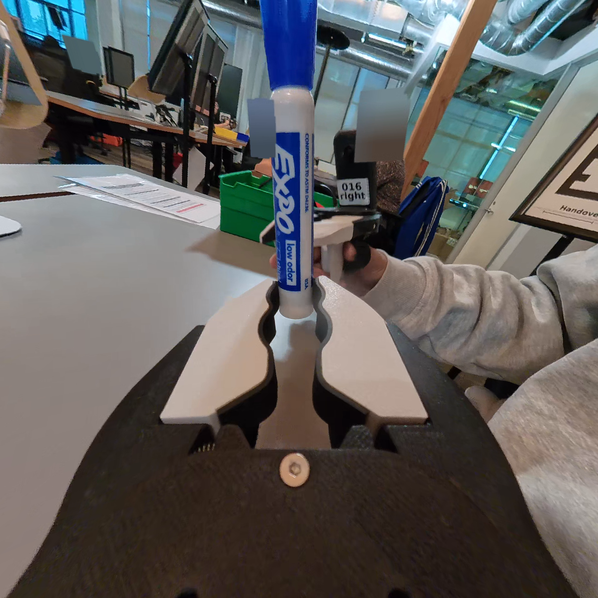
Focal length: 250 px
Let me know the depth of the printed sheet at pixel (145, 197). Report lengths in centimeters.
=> 55.3 cm
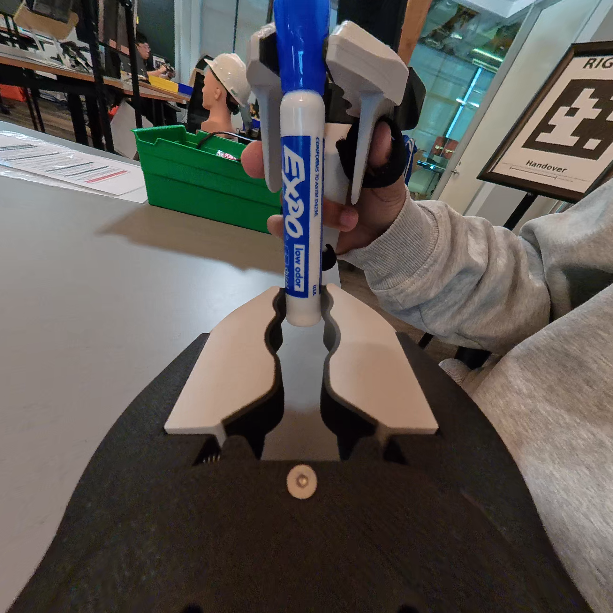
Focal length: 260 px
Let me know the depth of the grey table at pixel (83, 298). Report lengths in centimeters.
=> 22.8 cm
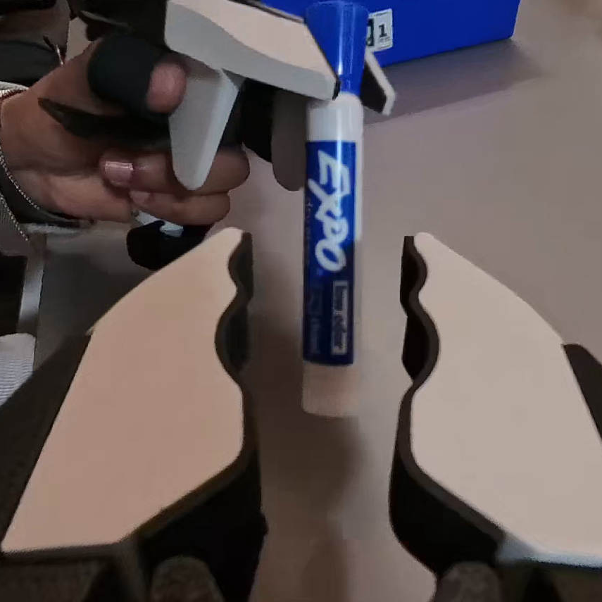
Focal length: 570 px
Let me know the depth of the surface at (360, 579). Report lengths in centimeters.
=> 17.9 cm
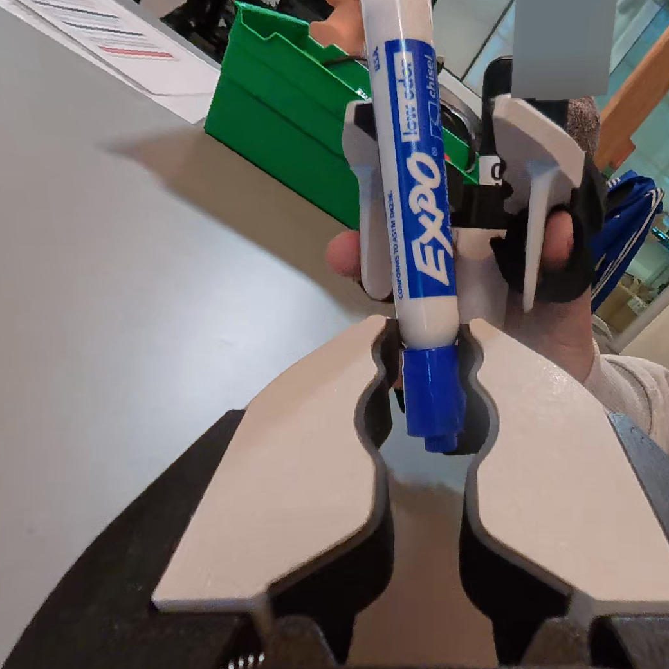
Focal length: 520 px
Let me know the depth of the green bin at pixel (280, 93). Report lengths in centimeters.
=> 44.4 cm
